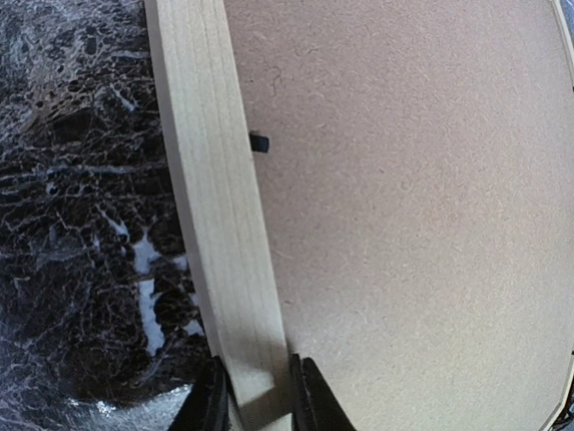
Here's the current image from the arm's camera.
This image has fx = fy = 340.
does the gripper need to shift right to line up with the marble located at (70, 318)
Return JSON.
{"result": false}
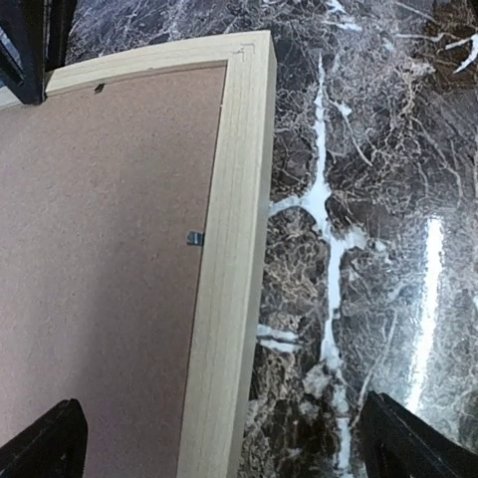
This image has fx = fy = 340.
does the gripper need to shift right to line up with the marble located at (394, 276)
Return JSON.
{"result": true}
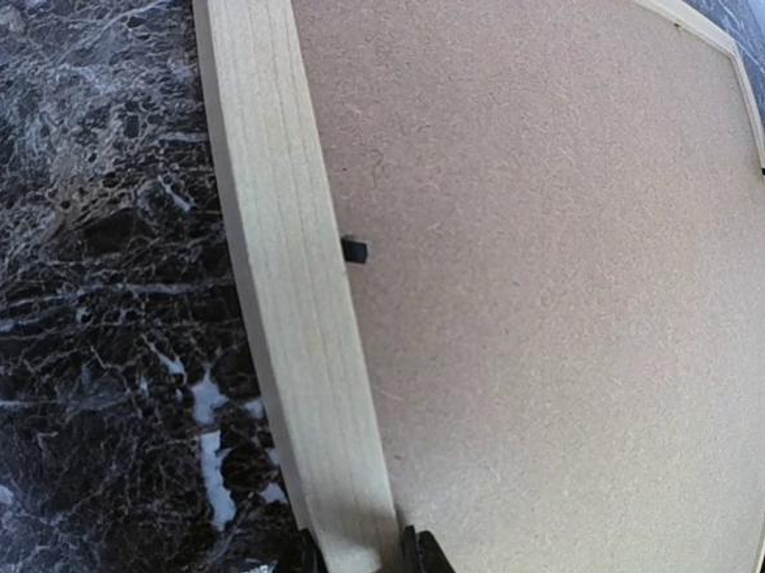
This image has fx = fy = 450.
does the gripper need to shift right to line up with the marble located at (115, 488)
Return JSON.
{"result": false}
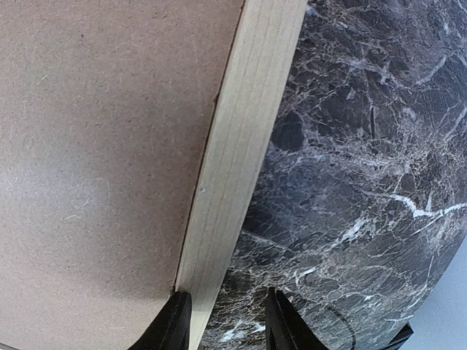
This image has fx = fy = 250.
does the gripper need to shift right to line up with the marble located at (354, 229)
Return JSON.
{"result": true}
